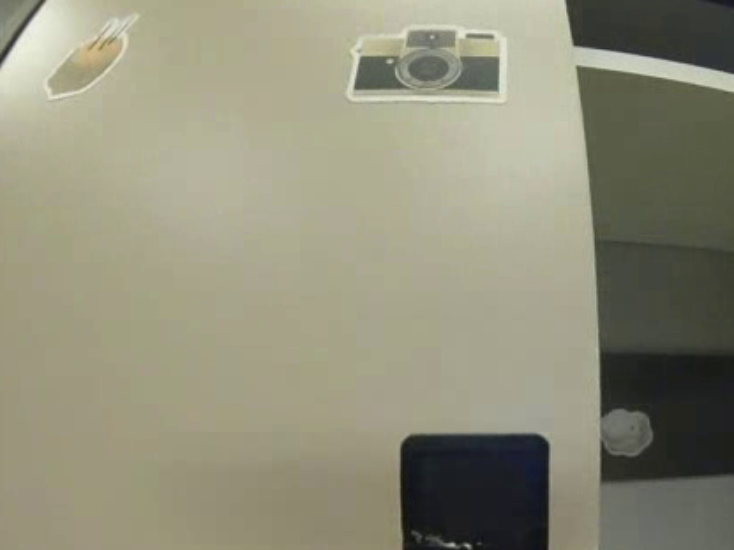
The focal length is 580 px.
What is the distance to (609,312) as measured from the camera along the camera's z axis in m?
0.468

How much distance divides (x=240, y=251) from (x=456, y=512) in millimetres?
106

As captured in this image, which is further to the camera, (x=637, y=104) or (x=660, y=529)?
(x=660, y=529)

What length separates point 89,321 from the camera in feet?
0.547

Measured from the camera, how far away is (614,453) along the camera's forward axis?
0.431 metres

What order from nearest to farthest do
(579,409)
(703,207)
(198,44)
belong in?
1. (579,409)
2. (198,44)
3. (703,207)

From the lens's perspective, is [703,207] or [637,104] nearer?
[637,104]

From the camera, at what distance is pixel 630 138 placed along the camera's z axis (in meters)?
0.309

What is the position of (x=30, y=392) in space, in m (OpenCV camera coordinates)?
(-0.114, 0.036, 0.161)

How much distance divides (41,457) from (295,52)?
178 millimetres

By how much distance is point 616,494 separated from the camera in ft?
1.384

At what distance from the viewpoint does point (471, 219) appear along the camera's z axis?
16.9 cm

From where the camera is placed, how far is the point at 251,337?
15.9 centimetres

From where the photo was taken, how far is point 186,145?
185 millimetres

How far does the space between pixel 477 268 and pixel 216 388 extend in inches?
3.35

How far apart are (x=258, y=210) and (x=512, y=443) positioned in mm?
109

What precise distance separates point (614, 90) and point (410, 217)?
17.1cm

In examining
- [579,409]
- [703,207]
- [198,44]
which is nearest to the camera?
[579,409]

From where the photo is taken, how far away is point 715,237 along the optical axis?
17.38 inches

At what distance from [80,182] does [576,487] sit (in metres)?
0.200

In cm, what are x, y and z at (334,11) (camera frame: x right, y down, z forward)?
(-1.7, -12.0, 20.2)

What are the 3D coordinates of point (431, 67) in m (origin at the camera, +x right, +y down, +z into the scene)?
(0.019, -0.085, 0.190)
